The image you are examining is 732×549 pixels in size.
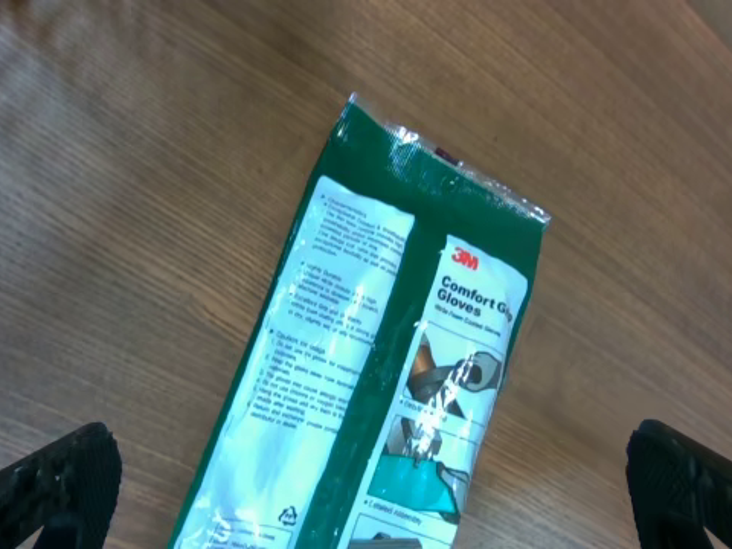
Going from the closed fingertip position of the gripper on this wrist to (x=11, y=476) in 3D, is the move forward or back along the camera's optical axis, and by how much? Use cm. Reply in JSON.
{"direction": "back", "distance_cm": 2.4}

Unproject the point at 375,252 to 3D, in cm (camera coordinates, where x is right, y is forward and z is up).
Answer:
(0.5, 23.9, 1.1)

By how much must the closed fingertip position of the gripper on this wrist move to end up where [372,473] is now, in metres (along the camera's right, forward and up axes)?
(0.002, 0.130, -0.057)

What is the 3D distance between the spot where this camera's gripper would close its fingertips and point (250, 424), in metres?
0.131

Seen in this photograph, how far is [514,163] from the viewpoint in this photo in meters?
0.293

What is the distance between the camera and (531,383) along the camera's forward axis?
11.01 inches

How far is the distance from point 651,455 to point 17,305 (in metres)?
0.219

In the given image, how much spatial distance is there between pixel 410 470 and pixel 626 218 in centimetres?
21.7

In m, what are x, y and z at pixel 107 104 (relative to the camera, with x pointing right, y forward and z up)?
(-0.112, 0.216, 0.074)

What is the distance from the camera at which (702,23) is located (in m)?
0.374

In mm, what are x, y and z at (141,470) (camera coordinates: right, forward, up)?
(-93, 206, -81)

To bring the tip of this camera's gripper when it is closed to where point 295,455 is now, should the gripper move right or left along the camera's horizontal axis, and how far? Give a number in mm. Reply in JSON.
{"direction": "left", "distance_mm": 32}

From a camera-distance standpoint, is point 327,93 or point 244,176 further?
point 327,93

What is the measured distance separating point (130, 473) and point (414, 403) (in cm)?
12.5

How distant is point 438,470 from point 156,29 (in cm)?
24.4

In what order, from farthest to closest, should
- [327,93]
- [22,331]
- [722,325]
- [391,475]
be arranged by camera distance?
[722,325]
[327,93]
[391,475]
[22,331]

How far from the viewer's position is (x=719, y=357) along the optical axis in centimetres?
33.8

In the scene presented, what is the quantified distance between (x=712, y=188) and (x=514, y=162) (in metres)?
0.179

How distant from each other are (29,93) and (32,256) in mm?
68

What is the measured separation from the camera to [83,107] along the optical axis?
21.3cm

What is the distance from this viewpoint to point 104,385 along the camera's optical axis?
0.204m

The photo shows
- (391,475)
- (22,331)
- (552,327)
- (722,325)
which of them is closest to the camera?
(22,331)

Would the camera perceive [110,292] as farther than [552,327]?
No

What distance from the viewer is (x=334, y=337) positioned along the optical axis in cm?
22.6

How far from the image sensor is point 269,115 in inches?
9.53

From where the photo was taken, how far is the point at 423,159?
0.259 metres
